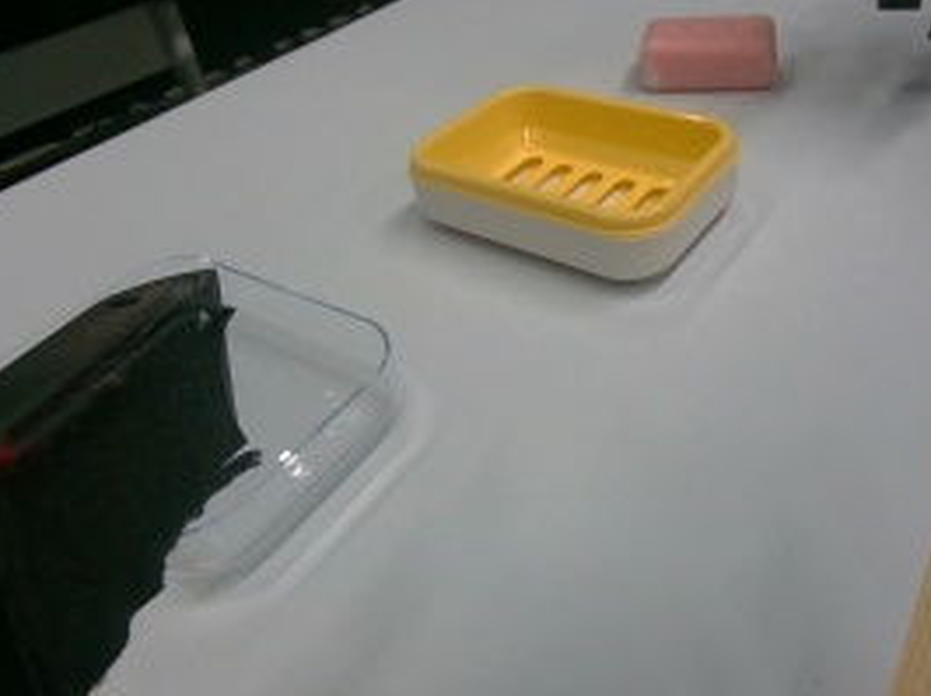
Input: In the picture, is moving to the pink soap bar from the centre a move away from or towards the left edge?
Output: away from
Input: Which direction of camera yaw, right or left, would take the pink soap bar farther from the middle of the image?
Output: left
